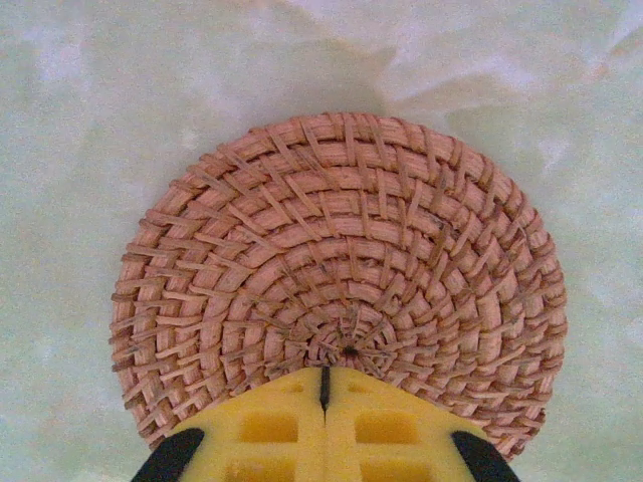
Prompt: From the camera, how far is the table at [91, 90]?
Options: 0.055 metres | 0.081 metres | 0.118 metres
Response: 0.081 metres

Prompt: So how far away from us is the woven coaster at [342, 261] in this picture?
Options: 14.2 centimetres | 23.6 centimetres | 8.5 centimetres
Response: 8.5 centimetres

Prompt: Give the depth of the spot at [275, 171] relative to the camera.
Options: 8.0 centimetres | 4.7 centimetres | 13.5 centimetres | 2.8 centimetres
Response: 8.0 centimetres

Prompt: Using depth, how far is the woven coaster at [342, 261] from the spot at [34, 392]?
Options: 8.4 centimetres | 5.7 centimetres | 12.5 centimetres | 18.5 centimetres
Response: 8.4 centimetres

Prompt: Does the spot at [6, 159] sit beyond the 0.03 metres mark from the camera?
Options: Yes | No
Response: Yes

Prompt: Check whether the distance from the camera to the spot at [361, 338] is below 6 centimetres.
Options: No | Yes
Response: No

